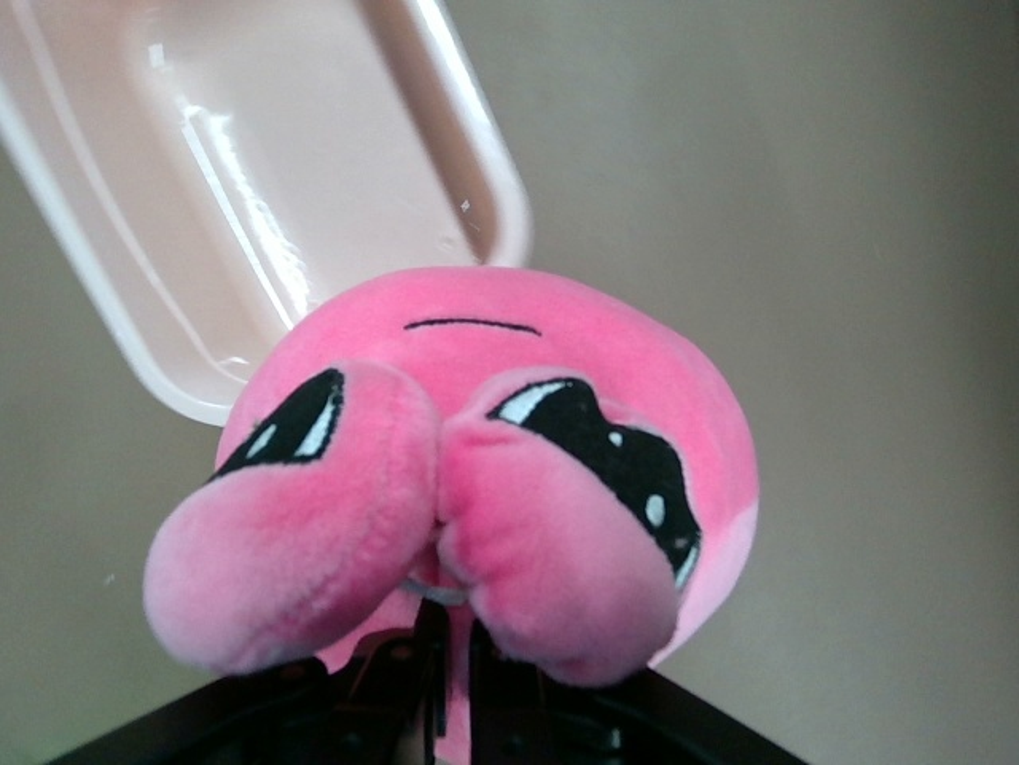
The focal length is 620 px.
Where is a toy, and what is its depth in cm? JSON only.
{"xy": [489, 442], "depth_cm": 10.7}
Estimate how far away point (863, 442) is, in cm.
47.4
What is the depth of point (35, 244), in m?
0.470
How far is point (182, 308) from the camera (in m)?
0.421
